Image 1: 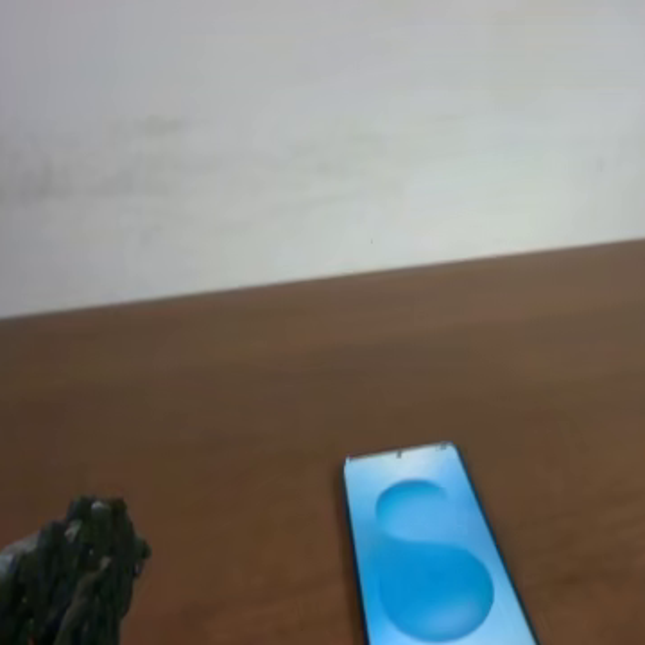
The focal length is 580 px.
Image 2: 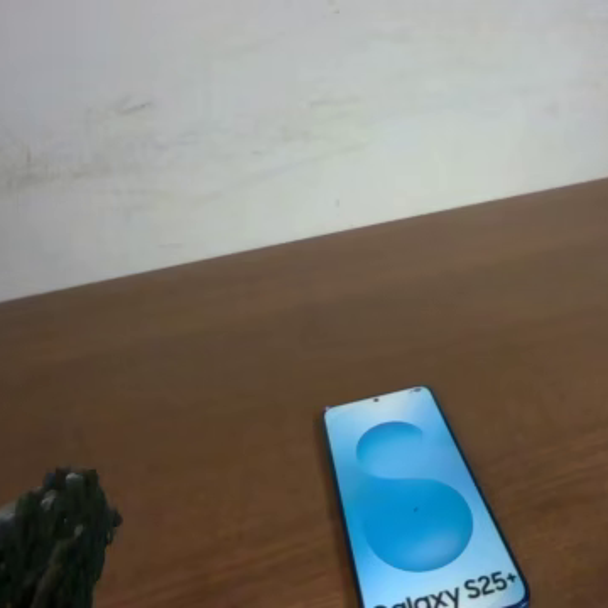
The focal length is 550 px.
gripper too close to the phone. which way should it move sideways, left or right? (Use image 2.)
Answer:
left
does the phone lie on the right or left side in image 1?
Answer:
right
